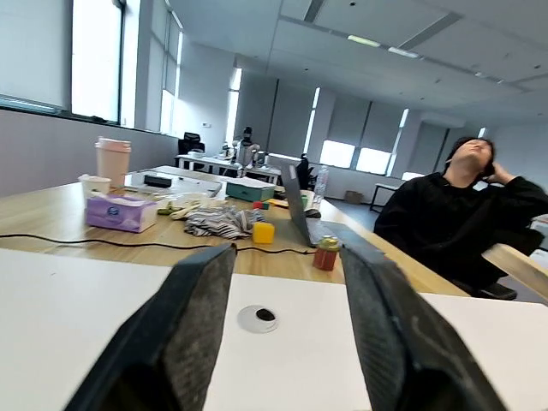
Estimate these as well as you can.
How far into the scene is the surface at (230, 193), counting from the camera in cm?
113.7 centimeters.
closest to cam between the surface at (451, 190) and the surface at (12, 226)?
The surface at (12, 226).
I'd like to know how much farther the surface at (159, 251) is than the surface at (9, 351) from where the camera is. Answer in cm.
27.5 centimeters.
Give me the direct distance from the surface at (41, 228) to the surface at (451, 190). Answer in cm.
129.9 centimeters.
How far does the surface at (310, 259) lie from the point of view of this shot in cm?
61.4 centimeters.
Work out how far the surface at (41, 228) is from the camera's viewpoint. Answer in cm.
51.7 centimeters.
